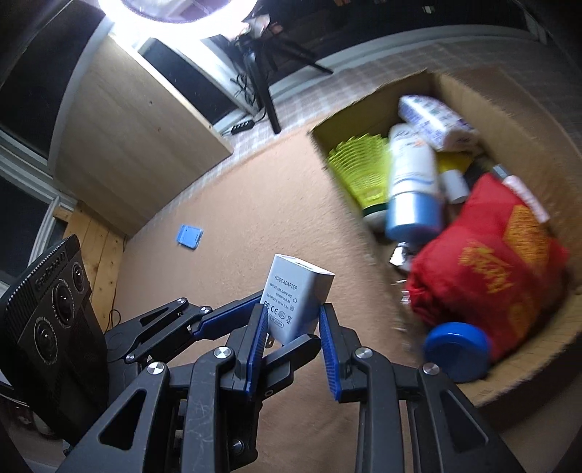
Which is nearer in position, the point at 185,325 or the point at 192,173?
the point at 185,325

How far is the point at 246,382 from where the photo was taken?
0.226 ft

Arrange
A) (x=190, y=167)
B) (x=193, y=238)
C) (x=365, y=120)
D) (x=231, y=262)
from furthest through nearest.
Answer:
(x=190, y=167) > (x=193, y=238) > (x=231, y=262) > (x=365, y=120)

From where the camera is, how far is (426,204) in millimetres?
139

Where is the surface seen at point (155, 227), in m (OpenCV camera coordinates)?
(-0.376, -0.069, 0.534)

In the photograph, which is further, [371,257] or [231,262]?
[231,262]

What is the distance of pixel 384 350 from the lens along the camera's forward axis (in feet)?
0.527

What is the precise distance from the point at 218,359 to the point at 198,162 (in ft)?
1.520

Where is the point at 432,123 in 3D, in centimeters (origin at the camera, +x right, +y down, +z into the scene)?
(12.5, -11.4, 14.5)

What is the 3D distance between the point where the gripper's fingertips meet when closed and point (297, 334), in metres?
0.016

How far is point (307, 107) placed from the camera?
1.117 ft

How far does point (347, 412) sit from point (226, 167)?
44.0 centimetres

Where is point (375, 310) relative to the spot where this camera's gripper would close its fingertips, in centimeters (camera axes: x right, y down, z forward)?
(7.0, 1.3, 4.8)

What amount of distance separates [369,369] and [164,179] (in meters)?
0.568

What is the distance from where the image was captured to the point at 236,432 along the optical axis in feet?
0.201

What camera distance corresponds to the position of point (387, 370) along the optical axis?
66 mm

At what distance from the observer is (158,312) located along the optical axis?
141 mm

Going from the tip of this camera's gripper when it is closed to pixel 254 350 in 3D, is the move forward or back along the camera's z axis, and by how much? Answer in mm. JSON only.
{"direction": "back", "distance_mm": 46}

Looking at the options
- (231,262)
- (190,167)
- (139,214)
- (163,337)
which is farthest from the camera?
(139,214)

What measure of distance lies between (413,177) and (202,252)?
1.037ft

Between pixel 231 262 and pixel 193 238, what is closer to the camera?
pixel 231 262

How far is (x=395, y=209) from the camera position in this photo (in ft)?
0.501

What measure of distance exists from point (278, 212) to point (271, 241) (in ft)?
0.130

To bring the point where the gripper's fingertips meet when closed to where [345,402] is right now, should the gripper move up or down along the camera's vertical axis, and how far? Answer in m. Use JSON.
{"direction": "down", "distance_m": 0.017}

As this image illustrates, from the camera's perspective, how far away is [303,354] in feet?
0.359

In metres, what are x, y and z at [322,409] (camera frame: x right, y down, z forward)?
(0.028, 0.144, 0.167)

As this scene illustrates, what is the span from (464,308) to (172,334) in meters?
0.182
